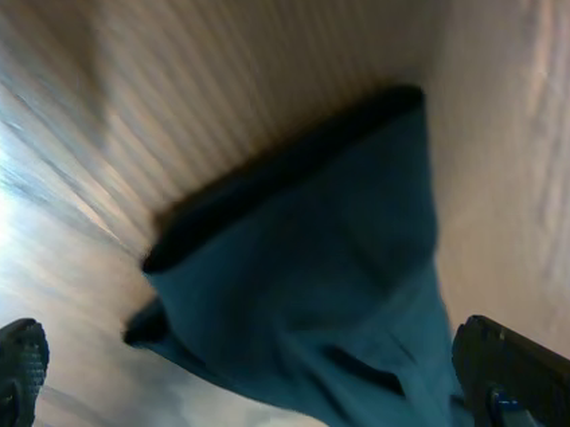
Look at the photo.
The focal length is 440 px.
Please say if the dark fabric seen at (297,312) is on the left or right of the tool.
Right, judging by the image.
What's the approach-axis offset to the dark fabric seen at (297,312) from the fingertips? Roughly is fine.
Close to 8 cm.
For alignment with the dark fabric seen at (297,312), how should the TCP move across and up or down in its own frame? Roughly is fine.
It's 2 cm right and 6 cm down.
